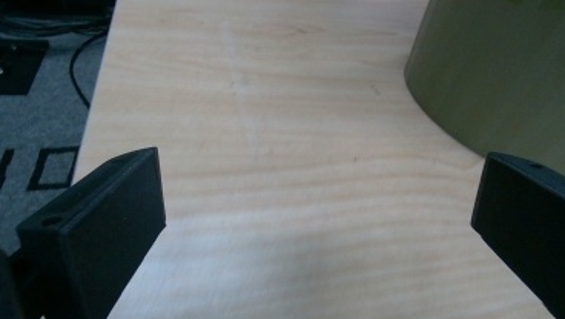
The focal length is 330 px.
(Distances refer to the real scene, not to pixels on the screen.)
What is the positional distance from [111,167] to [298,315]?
8.3 cm

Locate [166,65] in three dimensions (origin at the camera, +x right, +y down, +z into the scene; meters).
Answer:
(-0.074, -0.060, 0.210)

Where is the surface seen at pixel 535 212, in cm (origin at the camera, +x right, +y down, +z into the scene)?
(5.6, 1.2, 7.3)

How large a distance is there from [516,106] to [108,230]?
196 millimetres

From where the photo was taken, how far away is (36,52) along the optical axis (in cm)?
119.3

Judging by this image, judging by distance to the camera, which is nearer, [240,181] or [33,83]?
[240,181]

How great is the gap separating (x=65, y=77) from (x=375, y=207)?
4.240 feet

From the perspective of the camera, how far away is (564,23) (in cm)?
14.5

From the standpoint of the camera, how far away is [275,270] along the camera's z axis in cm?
13.1

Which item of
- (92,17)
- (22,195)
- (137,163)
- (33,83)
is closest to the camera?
(137,163)

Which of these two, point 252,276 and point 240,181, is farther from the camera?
point 240,181

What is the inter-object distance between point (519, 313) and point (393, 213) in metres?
0.06

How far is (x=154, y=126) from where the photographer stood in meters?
0.17

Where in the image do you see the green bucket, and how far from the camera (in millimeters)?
(528, 60), 160 millimeters

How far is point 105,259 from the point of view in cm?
6.8

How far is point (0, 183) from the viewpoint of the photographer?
83.7 centimetres

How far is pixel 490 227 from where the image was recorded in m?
0.09

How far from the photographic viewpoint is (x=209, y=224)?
0.459 ft
